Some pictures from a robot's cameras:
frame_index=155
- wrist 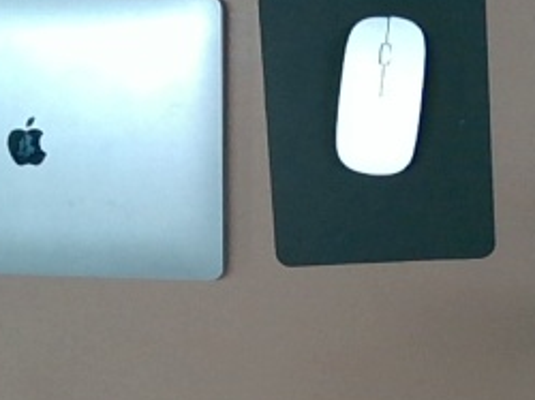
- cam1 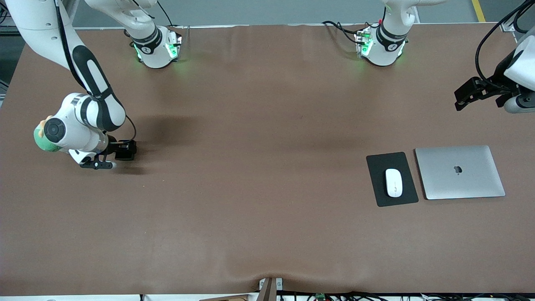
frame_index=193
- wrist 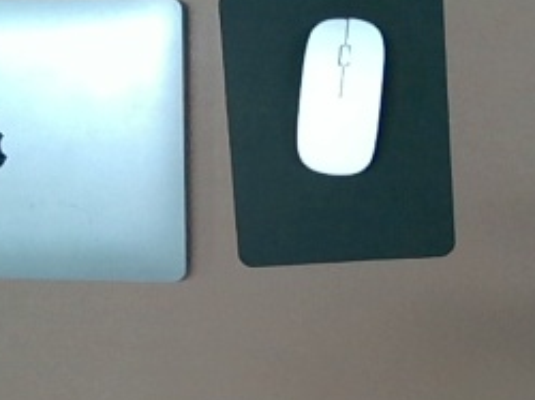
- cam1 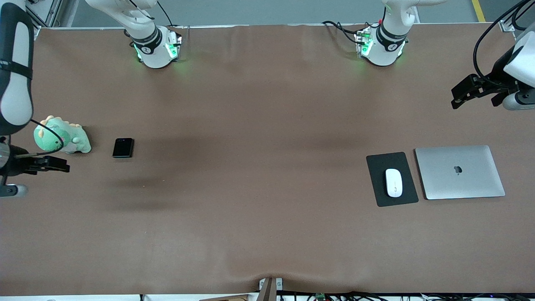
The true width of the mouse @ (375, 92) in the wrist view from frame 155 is 6cm.
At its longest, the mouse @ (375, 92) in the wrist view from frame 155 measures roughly 11cm.
